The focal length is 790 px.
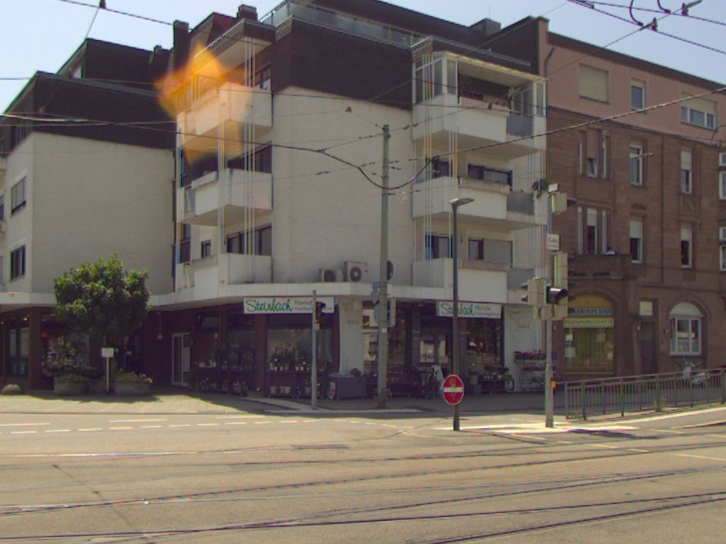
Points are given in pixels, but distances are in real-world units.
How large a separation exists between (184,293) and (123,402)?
21.4ft

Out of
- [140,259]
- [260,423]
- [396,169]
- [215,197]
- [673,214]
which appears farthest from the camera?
[673,214]

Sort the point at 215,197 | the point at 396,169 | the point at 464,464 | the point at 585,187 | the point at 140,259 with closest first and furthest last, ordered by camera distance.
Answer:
the point at 464,464
the point at 215,197
the point at 396,169
the point at 140,259
the point at 585,187

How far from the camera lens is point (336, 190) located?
27.7 meters

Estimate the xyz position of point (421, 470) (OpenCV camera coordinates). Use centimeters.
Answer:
(72, 240, 992)

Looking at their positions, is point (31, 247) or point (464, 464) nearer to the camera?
point (464, 464)

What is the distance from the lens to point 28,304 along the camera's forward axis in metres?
30.5

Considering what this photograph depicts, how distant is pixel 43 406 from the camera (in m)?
21.5

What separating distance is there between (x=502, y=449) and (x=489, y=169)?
2184cm

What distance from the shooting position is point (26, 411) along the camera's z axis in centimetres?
1951

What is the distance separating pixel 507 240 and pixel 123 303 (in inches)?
606

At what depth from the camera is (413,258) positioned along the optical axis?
2898 cm

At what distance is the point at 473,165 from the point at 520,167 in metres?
2.59

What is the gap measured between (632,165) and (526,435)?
26.8 meters

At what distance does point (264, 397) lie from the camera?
24.7m

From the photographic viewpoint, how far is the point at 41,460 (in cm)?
1029

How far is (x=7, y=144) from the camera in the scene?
34014 mm

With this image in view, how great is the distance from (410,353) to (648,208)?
1580 centimetres

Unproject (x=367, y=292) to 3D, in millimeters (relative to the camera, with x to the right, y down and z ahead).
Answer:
(100, 626, 25379)

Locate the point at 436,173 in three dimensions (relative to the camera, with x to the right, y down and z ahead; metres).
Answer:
(2.49, -3.26, 28.32)

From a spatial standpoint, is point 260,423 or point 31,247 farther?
point 31,247

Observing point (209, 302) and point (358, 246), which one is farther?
point (209, 302)

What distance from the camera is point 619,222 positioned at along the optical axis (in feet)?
122
